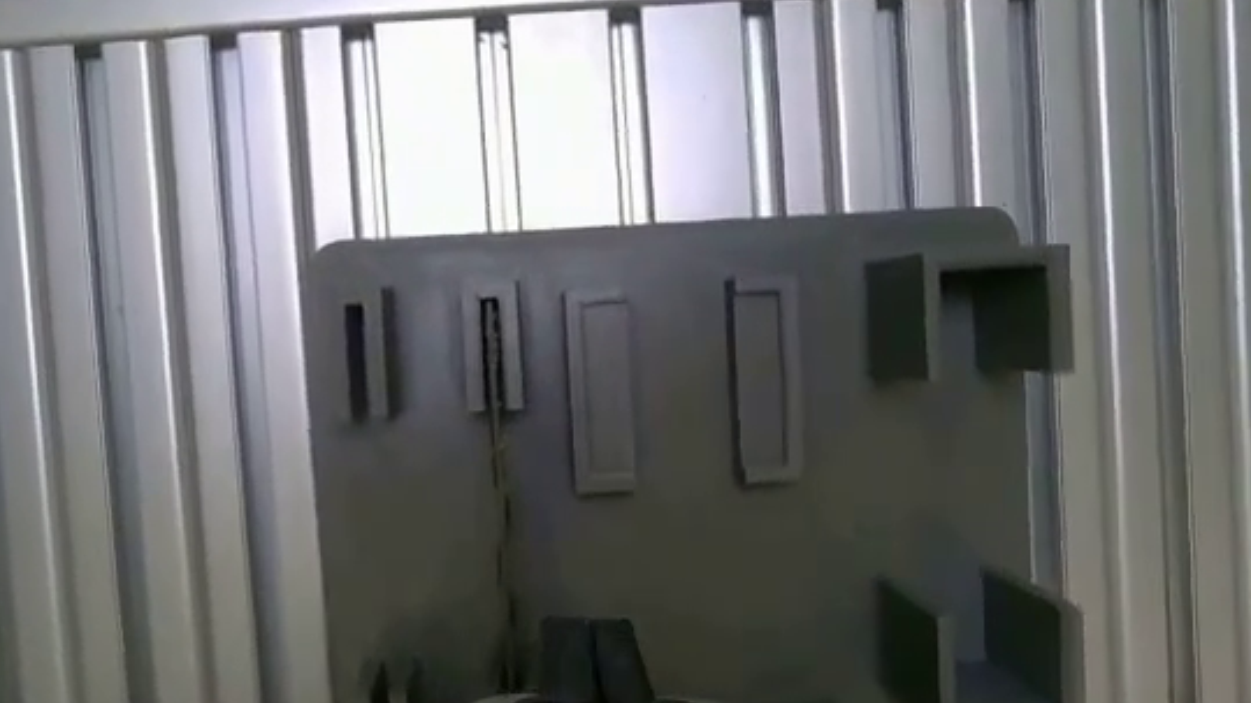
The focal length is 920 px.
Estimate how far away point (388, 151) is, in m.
0.27
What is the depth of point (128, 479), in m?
0.27
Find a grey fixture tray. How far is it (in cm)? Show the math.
Location: (764, 414)
Edges: (319, 494), (1024, 471)
Size in pixels = √((1024 - 319)² + (494 - 471)²) = 705 px
True size ≈ 20.8 cm
Depth = focal length × true size / size in pixels = 920 × 20.8 / 705 = 27.1 cm
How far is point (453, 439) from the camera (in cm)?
26.6
